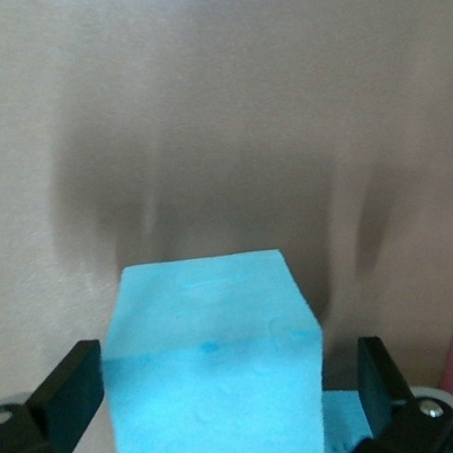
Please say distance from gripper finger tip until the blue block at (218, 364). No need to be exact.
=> 2in
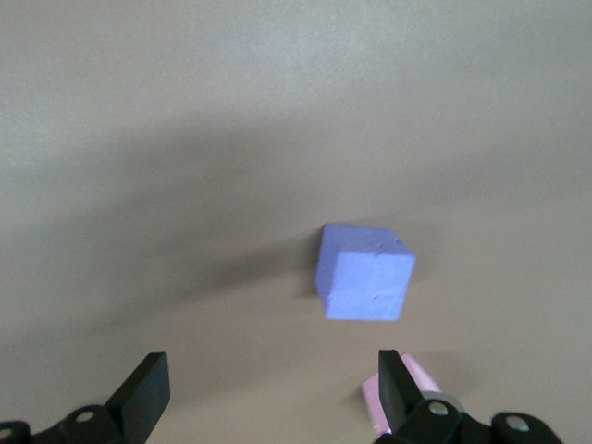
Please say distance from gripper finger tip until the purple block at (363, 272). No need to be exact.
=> 5in
